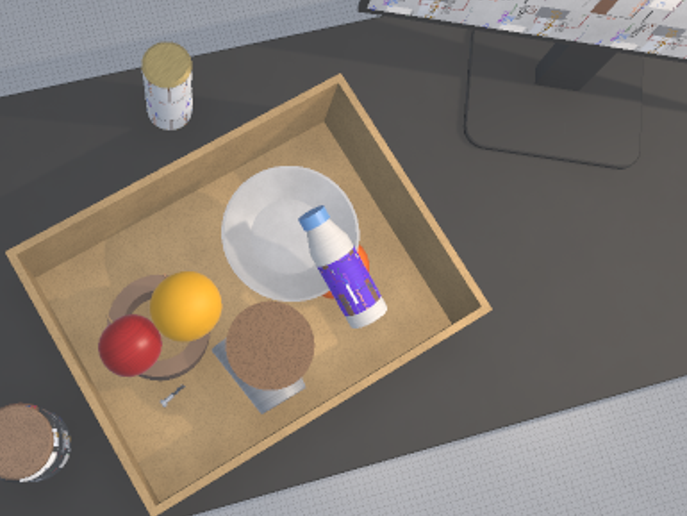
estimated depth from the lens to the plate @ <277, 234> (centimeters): 101.4
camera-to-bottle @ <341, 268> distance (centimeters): 95.1
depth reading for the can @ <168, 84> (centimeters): 97.1
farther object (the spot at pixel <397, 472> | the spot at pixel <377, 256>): spot at pixel <397, 472>
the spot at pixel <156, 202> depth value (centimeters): 103.5
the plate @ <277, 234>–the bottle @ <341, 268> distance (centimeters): 10.0
